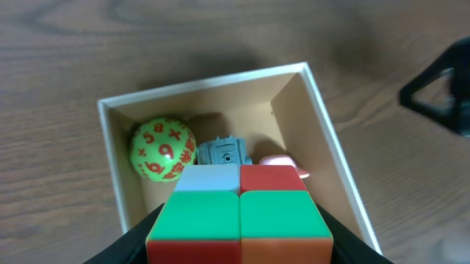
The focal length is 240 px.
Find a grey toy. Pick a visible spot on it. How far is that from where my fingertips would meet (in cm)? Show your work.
Where the fingertips would meet: pixel (234, 216), depth ≈ 9.5 cm
Grey toy: pixel (223, 152), depth ≈ 22.3 cm
Ahead = object depth - fingertip depth = 22.3 - 9.5 = 12.8 cm
Right of the fingertips ≈ -1.2 cm
Down from the fingertips ≈ -1.5 cm
Straight-line distance = sqrt(ahead^2 + right^2 + down^2) = sqrt(12.8^2 + (-1.2)^2 + (-1.5)^2) = 12.9 cm
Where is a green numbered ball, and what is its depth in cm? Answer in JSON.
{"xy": [163, 149], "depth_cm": 21.4}
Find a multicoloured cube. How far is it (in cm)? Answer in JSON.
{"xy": [239, 215], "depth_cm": 7.0}
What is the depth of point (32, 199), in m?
0.241
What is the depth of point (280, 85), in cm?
26.2
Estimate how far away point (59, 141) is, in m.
0.260
